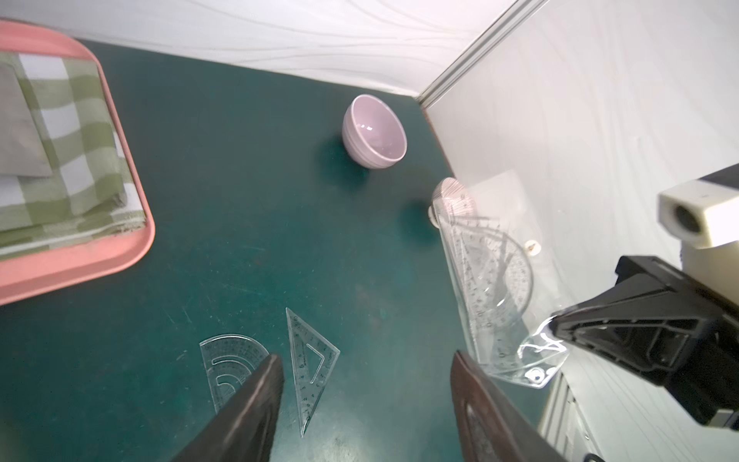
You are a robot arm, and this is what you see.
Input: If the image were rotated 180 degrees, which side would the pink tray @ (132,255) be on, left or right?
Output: Right
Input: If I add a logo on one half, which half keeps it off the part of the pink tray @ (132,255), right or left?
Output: Right
